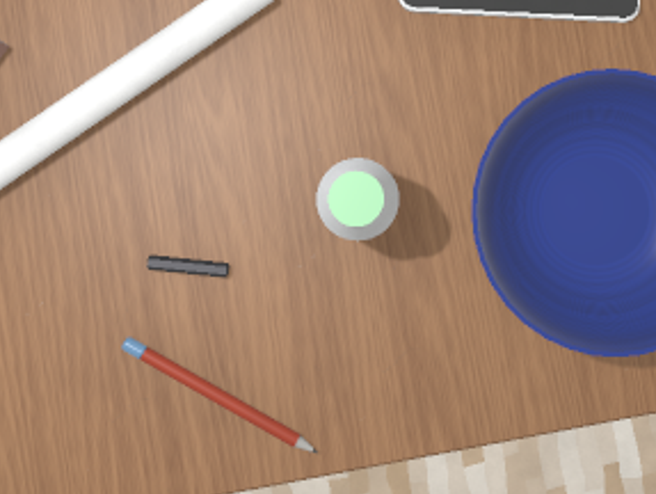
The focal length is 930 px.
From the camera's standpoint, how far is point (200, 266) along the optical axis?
2.001 ft

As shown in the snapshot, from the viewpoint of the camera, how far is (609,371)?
1.986 ft

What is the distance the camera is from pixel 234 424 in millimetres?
622

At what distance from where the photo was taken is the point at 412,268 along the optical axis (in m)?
0.610

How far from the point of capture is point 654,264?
59.2 centimetres

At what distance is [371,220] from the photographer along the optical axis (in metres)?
0.503

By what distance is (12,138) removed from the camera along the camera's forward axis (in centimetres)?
59.8
